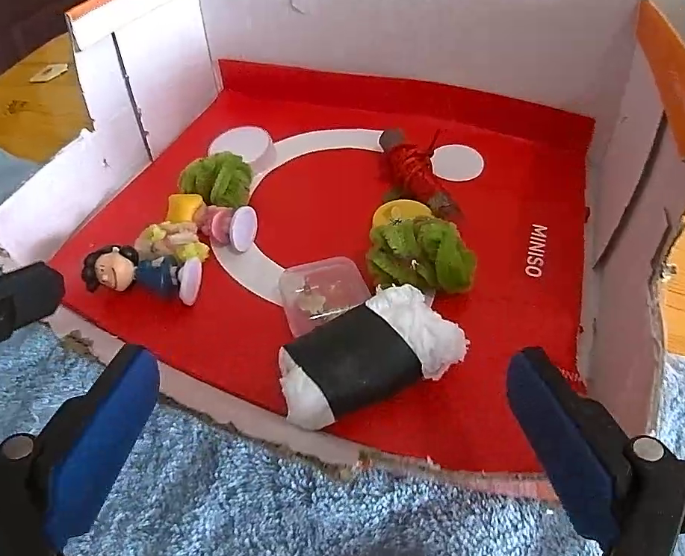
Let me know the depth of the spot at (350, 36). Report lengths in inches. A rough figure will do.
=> approximately 10in
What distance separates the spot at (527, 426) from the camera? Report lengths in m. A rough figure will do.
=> approximately 0.10m
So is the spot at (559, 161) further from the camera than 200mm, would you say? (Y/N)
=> Y
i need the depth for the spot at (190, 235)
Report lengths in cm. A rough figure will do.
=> approximately 20cm
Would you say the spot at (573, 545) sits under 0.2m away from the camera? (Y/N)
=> Y
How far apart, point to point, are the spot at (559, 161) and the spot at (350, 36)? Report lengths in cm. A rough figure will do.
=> approximately 15cm
